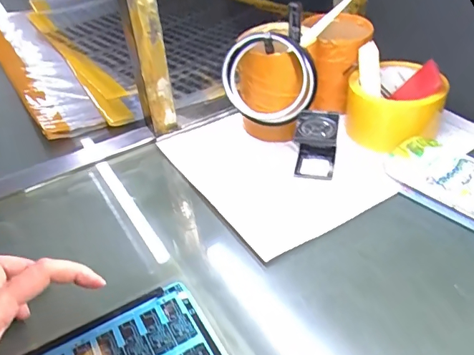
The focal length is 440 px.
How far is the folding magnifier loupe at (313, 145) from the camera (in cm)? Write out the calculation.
Opposite edges: (318, 111), (312, 178)
Real size: about 6.4 cm
Size in the image = sqrt((318 - 312)^2 + (178 - 111)^2) = 67 px
Depth = focal length * real size / size in the image = 440 * 6.4 / 67 = 42.0 cm
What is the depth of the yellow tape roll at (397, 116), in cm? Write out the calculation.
Opposite edges: (346, 106), (444, 106)
Real size: about 10.1 cm
Size in the image = 444 - 346 = 98 px
Depth = focal length * real size / size in the image = 440 * 10.1 / 98 = 45.3 cm
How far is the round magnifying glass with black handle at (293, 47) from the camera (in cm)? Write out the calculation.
Opposite edges: (290, 3), (290, 122)
Real size: about 11.3 cm
Size in the image = 122 - 3 = 119 px
Depth = focal length * real size / size in the image = 440 * 11.3 / 119 = 41.8 cm
